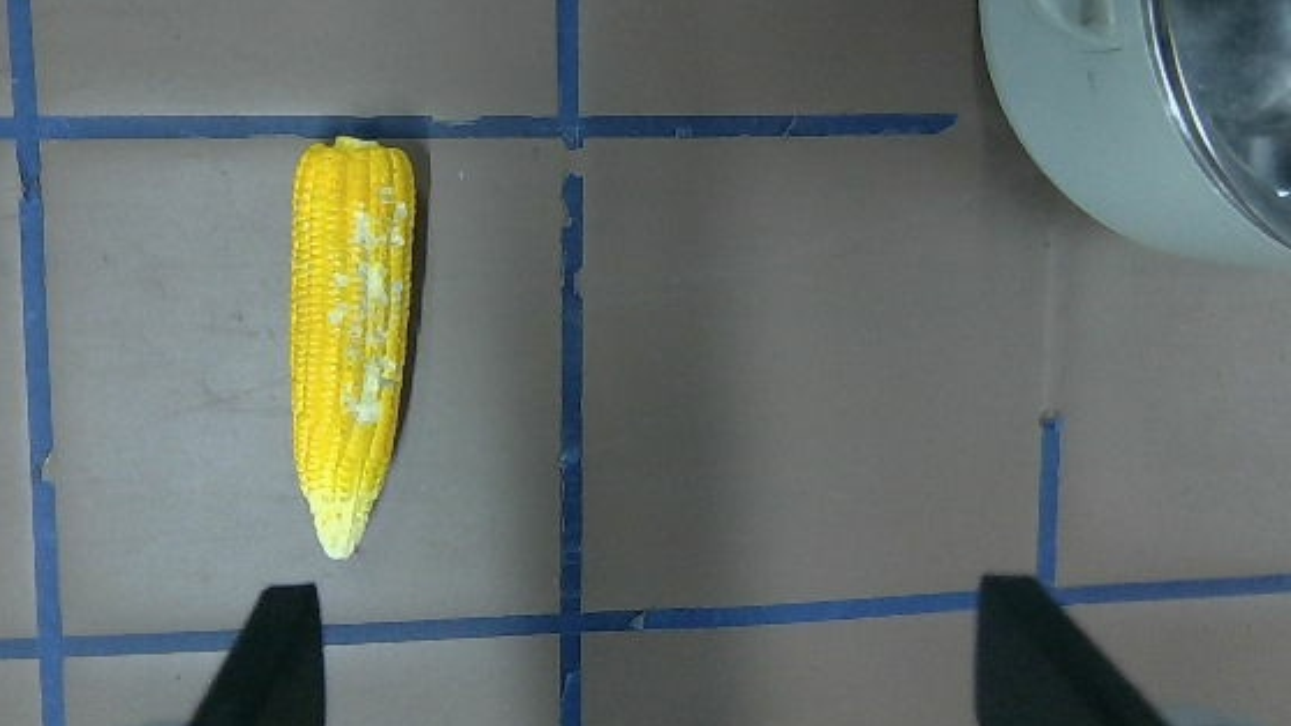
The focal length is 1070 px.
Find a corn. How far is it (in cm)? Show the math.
Position in the image: (352, 188)
Edges: (342, 558), (356, 140)
Span in pixels = √((356 − 342)² + (558 − 140)²) = 418 px
True span ≈ 18.9 cm
Distance from the camera = focal length × true span ÷ span in pixels = 1070 × 18.9 ÷ 418 = 48.4 cm
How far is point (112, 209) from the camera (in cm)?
47.9
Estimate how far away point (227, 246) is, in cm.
48.7
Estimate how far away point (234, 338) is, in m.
0.491
